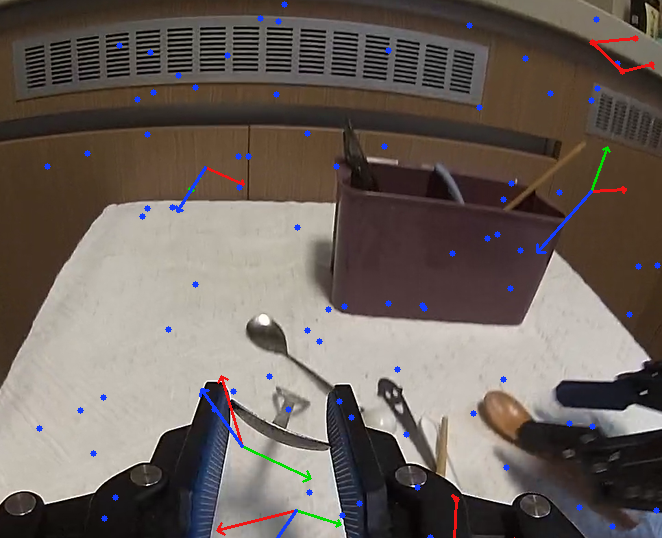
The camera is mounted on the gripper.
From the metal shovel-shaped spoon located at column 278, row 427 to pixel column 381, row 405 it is 7 cm.
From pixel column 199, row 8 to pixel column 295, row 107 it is 16 cm.
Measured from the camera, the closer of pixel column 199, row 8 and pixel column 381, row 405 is pixel column 381, row 405.
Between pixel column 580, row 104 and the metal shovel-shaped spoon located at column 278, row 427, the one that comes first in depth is the metal shovel-shaped spoon located at column 278, row 427.
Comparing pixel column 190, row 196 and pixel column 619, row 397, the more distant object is pixel column 190, row 196.
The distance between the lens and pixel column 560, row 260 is 47 cm.
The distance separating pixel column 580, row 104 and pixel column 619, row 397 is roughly 48 cm.
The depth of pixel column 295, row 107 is 48 cm.
